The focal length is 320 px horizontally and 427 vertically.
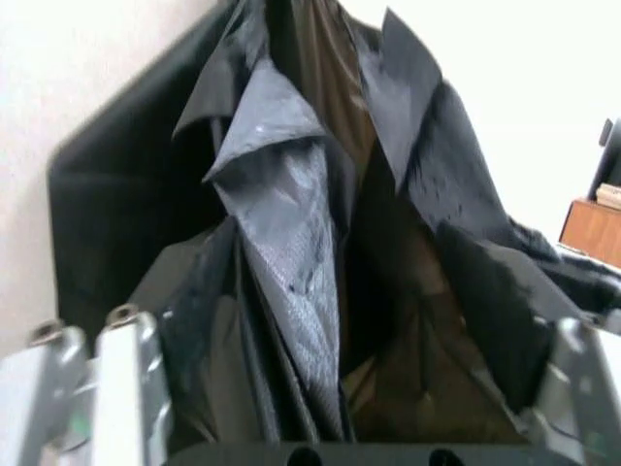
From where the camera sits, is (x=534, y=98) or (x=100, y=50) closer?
(x=100, y=50)

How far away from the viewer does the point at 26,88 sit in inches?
8.03

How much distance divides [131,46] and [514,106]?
485mm

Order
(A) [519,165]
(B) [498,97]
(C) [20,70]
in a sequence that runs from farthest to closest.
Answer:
(A) [519,165] > (B) [498,97] > (C) [20,70]

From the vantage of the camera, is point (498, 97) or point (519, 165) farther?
point (519, 165)

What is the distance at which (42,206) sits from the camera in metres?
0.225

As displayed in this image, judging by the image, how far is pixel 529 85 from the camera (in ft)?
1.541

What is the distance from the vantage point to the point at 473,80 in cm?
37.9

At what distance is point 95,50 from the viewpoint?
221 mm

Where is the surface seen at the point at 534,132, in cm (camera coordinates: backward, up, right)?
(-51.2, 12.5, 37.0)

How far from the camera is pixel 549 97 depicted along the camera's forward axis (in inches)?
20.76

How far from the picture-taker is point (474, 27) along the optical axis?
1.189 feet

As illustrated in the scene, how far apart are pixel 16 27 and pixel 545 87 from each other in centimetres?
65.6

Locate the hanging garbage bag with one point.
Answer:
(320, 244)

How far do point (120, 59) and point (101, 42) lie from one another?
1.4 cm

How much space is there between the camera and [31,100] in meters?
0.207

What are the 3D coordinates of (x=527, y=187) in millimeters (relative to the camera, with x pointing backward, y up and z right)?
(-530, 60, 371)

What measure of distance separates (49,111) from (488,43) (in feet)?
1.467
